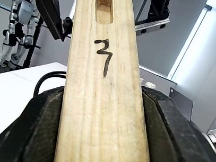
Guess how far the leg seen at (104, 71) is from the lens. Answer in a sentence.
The estimated depth of the leg seen at (104, 71) from the camera is 81mm.
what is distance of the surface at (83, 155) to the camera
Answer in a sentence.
The distance between the lens and the surface at (83, 155) is 65mm.
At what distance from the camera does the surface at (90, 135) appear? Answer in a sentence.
The surface at (90, 135) has a depth from the camera of 68mm.
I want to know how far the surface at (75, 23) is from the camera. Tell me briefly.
The depth of the surface at (75, 23) is 93mm.
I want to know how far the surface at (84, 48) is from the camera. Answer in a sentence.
Relative to the camera, the surface at (84, 48) sits at a depth of 86mm.
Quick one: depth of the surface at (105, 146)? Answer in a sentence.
In this image, the depth of the surface at (105, 146) is roughly 67mm.
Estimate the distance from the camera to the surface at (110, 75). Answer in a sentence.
The camera sees the surface at (110, 75) at a depth of 80mm.
